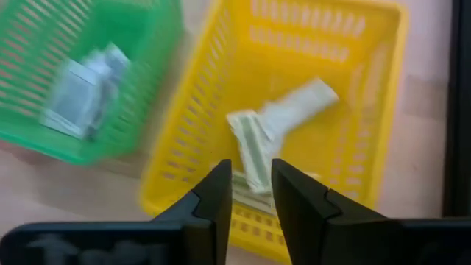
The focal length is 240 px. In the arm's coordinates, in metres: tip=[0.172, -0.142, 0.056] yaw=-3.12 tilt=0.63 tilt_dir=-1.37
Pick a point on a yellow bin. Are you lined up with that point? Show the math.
Yellow bin: pixel (277, 43)
Where the gripper would land if lowered straight down: (260, 181)
Error right in the picture ≈ 0.016 m
Error up in the picture ≈ 0.104 m
Picture right, in the arm's axes = (cos(yaw), sin(yaw)) = (cos(-3.12), sin(-3.12)) = (-1.000, -0.022)
Picture up, in the arm's axes = (-sin(yaw), cos(yaw)) = (0.022, -1.000)
Move = error right · picture right + error up · picture up = 0.016 · (-1.000, -0.022) + 0.104 · (0.022, -1.000) = (-0.014, -0.104) m
Goal = tip + move = (0.172, -0.142) + (-0.014, -0.104) = (0.158, -0.246) m
Distance to move = √((-0.014)² + (-0.104)²) = 0.105 m
Lined up (within 0.02 m)? 0.105 ≥ 0.02, so no
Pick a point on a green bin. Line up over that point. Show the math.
Green bin: pixel (53, 29)
Where the gripper would land if lowered straight down: (260, 181)
Error right in the picture ≈ -0.162 m
Error up in the picture ≈ 0.120 m
Picture right, in the arm's axes = (cos(yaw), sin(yaw)) = (cos(-3.12), sin(-3.12)) = (-1.000, -0.022)
Picture up, in the arm's axes = (-sin(yaw), cos(yaw)) = (0.022, -1.000)
Move = error right · picture right + error up · picture up = -0.162 · (-1.000, -0.022) + 0.120 · (0.022, -1.000) = (0.165, -0.116) m
Goal = tip + move = (0.172, -0.142) + (0.165, -0.116) = (0.337, -0.258) m
Distance to move = √(0.165² + (-0.116)²) = 0.202 m
Lined up already (within 0.02 m)? 0.202 ≥ 0.02, so no
